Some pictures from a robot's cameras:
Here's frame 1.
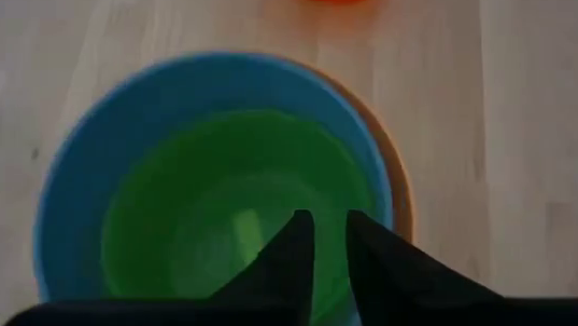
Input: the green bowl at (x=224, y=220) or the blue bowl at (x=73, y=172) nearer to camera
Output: the blue bowl
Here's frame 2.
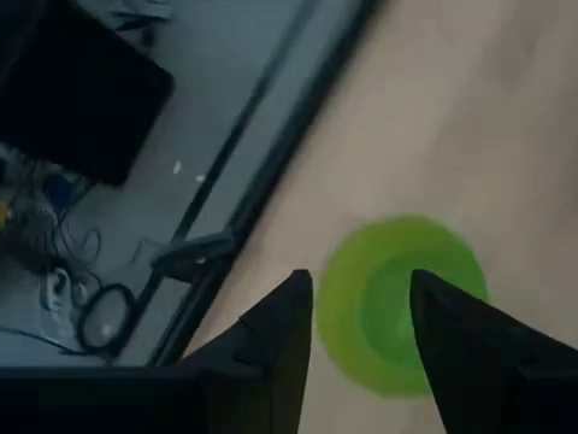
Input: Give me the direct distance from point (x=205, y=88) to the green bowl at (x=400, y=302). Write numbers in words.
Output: one hundred sixty-nine centimetres
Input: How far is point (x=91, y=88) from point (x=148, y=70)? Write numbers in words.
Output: twenty-six centimetres
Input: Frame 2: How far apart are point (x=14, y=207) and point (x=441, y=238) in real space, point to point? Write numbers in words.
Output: two hundred forty-seven centimetres
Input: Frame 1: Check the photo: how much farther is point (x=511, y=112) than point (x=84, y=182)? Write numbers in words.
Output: nine centimetres
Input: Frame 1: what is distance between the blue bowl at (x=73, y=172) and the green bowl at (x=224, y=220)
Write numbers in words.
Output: nine centimetres
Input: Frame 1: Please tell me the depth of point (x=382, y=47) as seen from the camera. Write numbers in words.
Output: twenty-seven centimetres
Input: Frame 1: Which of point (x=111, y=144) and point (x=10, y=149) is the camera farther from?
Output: point (x=10, y=149)
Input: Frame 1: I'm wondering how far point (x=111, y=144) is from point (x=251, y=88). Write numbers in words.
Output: eight centimetres
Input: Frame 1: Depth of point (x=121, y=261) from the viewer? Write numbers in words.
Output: eighteen centimetres
